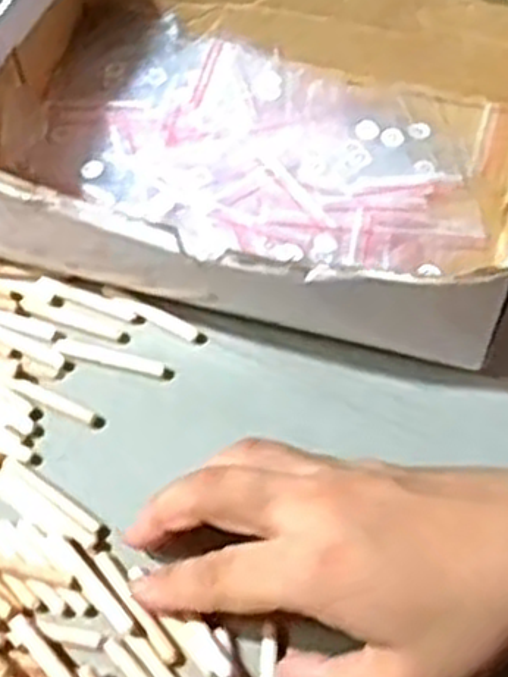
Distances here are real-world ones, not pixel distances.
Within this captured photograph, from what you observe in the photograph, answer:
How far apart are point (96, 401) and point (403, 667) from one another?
0.169m

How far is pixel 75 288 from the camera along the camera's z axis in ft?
1.497

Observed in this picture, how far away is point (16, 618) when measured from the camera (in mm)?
382

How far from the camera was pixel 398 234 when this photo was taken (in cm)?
45.9

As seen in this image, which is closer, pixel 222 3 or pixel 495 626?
pixel 495 626

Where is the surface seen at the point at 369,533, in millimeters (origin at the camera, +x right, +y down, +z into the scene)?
(37, 64, 340)

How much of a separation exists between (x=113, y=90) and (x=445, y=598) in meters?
0.294

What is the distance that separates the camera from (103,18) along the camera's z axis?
1.712 feet

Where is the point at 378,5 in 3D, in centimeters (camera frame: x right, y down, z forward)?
(6.0, -16.2, 49.8)

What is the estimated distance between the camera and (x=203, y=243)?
0.445 m

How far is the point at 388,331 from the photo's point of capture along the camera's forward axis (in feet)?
1.428

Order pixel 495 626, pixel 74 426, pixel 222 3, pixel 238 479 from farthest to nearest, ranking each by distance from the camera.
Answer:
pixel 222 3, pixel 74 426, pixel 238 479, pixel 495 626

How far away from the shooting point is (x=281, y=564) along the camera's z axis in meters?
0.346

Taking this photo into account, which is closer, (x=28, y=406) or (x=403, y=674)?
(x=403, y=674)

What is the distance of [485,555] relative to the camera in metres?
0.336

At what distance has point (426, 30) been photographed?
501 millimetres

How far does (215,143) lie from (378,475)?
0.188 m

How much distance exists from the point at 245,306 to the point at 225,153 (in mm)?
79

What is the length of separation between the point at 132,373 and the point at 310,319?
8.0 centimetres

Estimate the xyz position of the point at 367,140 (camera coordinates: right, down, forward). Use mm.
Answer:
(54, -94, 488)

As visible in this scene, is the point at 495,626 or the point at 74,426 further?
the point at 74,426

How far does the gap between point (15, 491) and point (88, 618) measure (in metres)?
0.060

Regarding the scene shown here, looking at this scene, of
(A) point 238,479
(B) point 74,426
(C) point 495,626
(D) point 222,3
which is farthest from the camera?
(D) point 222,3
